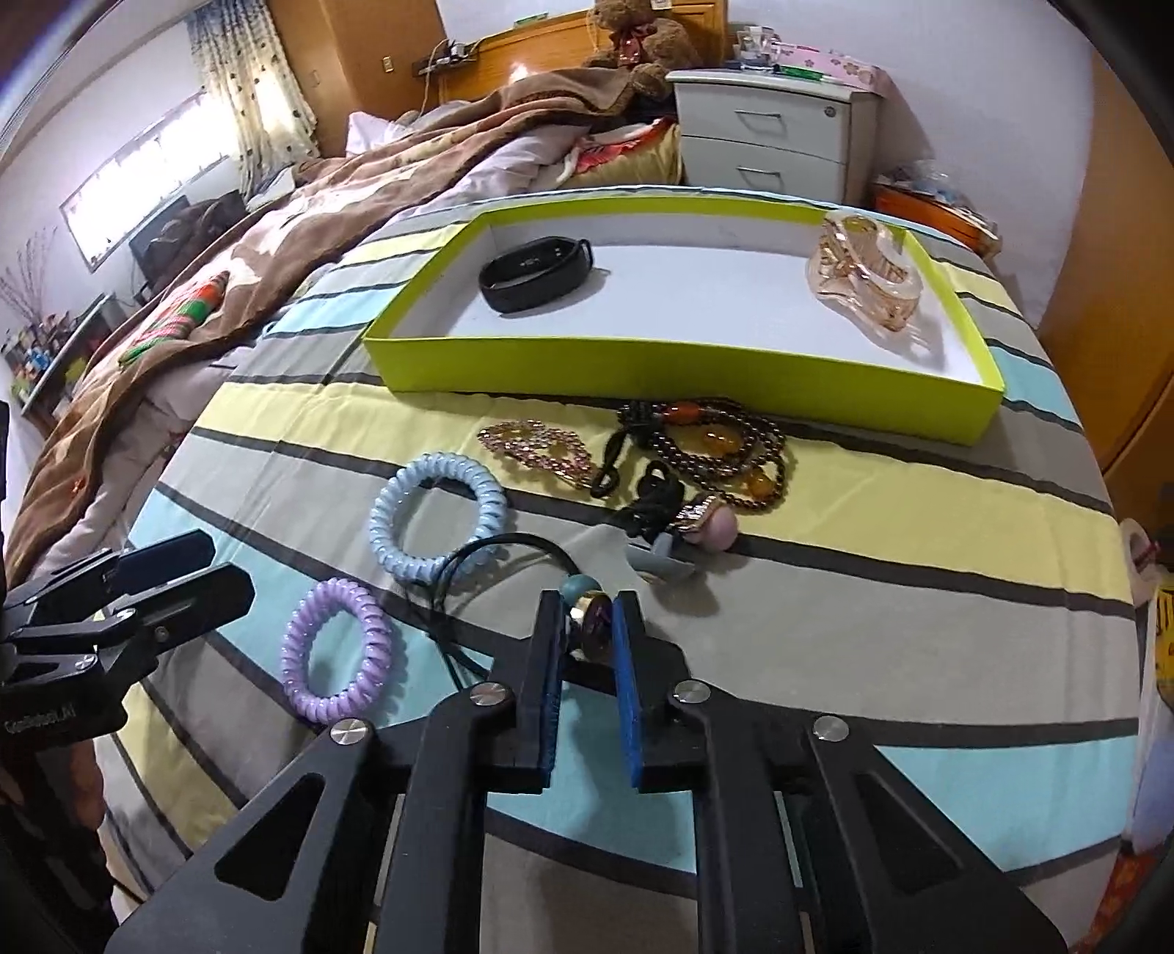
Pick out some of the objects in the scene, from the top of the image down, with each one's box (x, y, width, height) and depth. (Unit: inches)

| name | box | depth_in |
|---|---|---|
| black smart band | [479, 236, 115, 77] | 9.7 |
| blue spiral hair tie | [368, 453, 139, 132] | 6.1 |
| purple spiral hair tie | [280, 578, 112, 146] | 5.7 |

